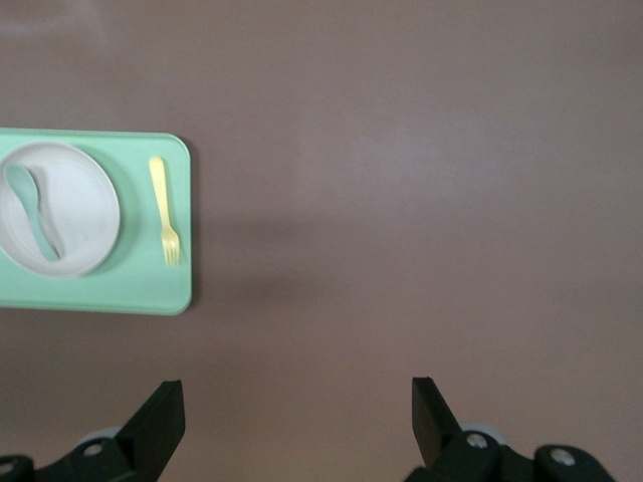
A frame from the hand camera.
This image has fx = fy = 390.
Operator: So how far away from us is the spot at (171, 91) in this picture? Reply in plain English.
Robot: The depth is 548 mm.
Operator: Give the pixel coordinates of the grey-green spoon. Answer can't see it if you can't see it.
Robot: (33, 211)
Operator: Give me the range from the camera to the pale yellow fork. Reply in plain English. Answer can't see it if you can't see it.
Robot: It's about 569 mm away.
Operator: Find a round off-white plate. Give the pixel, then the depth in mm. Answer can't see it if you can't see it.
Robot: (56, 208), 576 mm
